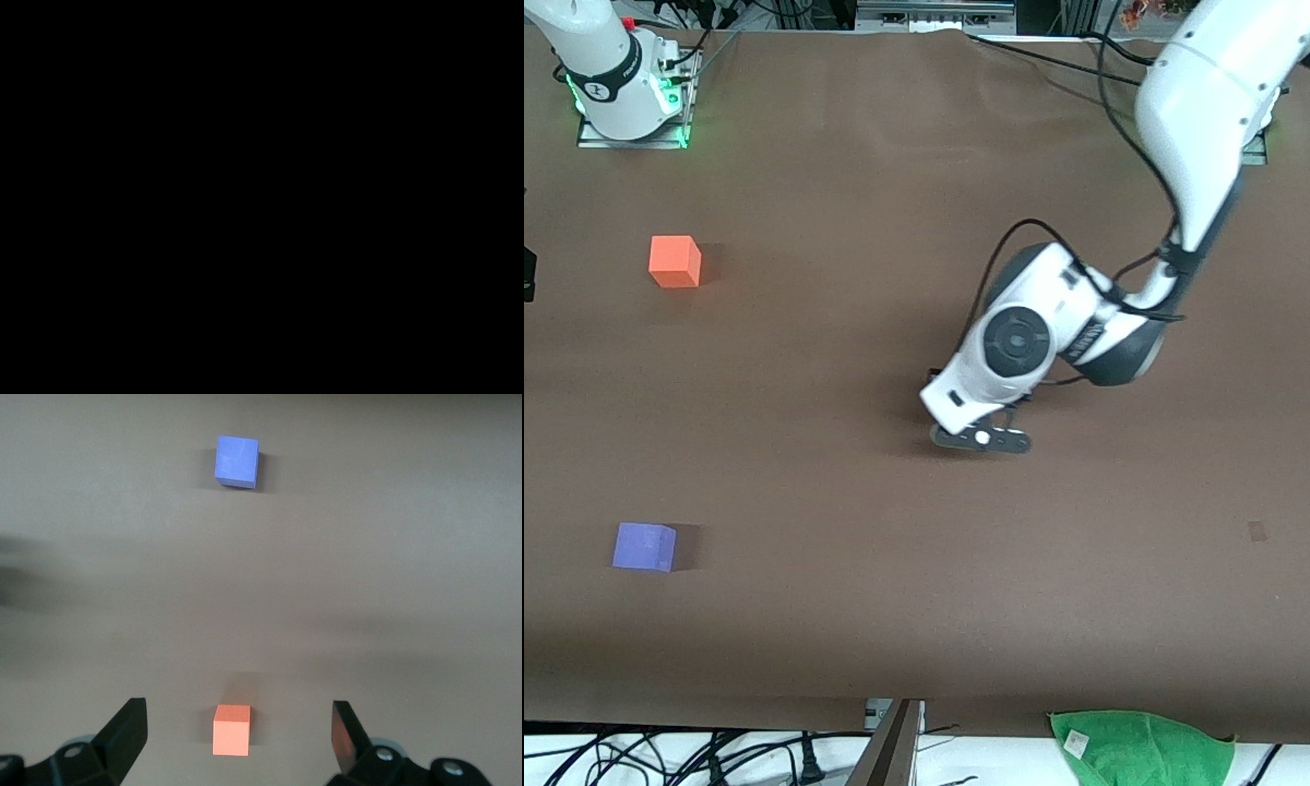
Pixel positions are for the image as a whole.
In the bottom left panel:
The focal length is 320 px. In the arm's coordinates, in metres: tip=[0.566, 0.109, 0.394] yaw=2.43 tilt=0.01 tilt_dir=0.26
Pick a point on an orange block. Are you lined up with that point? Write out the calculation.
Orange block: pixel (233, 730)
Spot straight below the gripper: (255, 597)
Error right in the image ≈ -0.042 m
Error up in the image ≈ -0.219 m
Image right, in the arm's axes = (cos(yaw), sin(yaw)) = (cos(2.43), sin(2.43)) = (-0.757, 0.653)
Image up, in the arm's axes = (-sin(yaw), cos(yaw)) = (-0.653, -0.757)
Move = error right × image right + error up × image up = -0.042 × (-0.757, 0.653) + (-0.219) × (-0.653, -0.757) = (0.175, 0.138) m
New position = tip + move = (0.566, 0.109) + (0.175, 0.138) = (0.741, 0.247) m
Distance to move = √(0.175² + 0.138²) = 0.223 m
Lined up (within 0.02 m)? 0.223 ≥ 0.02, so no
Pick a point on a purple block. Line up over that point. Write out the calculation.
Purple block: pixel (237, 461)
Spot straight below the gripper: (255, 597)
Error right in the image ≈ -0.021 m
Error up in the image ≈ 0.211 m
Image right, in the arm's axes = (cos(yaw), sin(yaw)) = (cos(2.43), sin(2.43)) = (-0.757, 0.653)
Image up, in the arm's axes = (-sin(yaw), cos(yaw)) = (-0.653, -0.757)
Move = error right × image right + error up × image up = -0.021 × (-0.757, 0.653) + 0.211 × (-0.653, -0.757) = (-0.122, -0.173) m
New position = tip + move = (0.566, 0.109) + (-0.122, -0.173) = (0.444, -0.064) m
Distance to move = √((-0.122)² + (-0.173)²) = 0.212 m
Lined up to begin with (within 0.02 m)? 0.212 ≥ 0.02, so no
